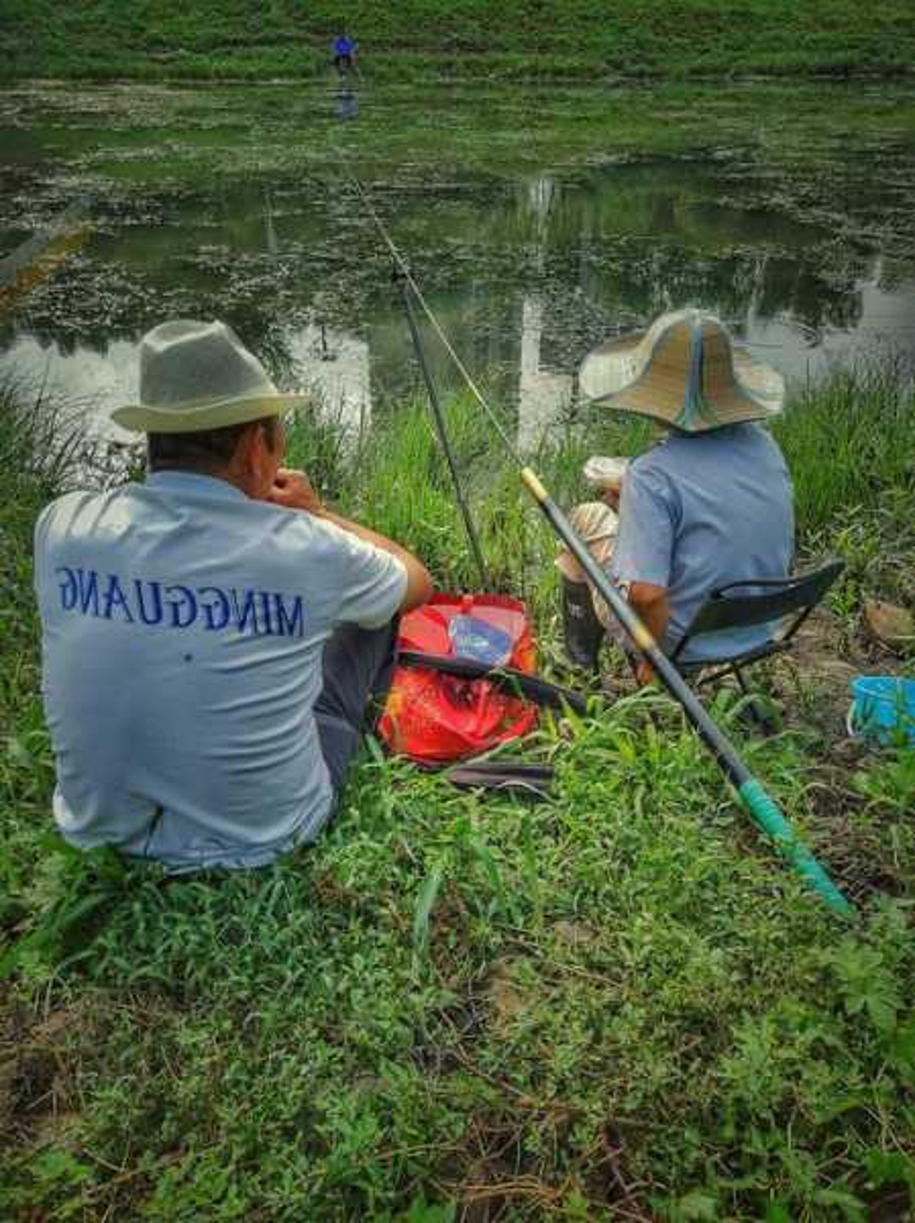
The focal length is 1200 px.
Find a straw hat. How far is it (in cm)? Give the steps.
Location: (683, 376)
Edge pixels: (583, 363), (783, 386)
Size in pixels = √((783 − 583)² + (386 − 363)²) = 201 px
Actual size ≈ 39.5 cm
Distance from the camera = focal length × actual size ÷ size in pixels = 1200 × 39.5 ÷ 201 = 235.8 cm
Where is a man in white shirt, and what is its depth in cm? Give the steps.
Location: (210, 626)
Edge pixels: (202, 867), (223, 325)
Size in pixels = √((223 − 202)² + (867 − 325)²) = 542 px
Actual size ≈ 85.6 cm
Distance from the camera = focal length × actual size ÷ size in pixels = 1200 × 85.6 ÷ 542 = 189.5 cm
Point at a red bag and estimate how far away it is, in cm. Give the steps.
Location: (451, 698)
Edge pixels: (422, 761), (496, 596)
Size in pixels = √((496 − 422)² + (761 − 596)²) = 181 px
Actual size ≈ 37.9 cm
Distance from the camera = focal length × actual size ÷ size in pixels = 1200 × 37.9 ÷ 181 = 251.3 cm
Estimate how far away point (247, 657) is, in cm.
188.0
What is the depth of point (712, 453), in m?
2.333
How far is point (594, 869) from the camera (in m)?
1.991
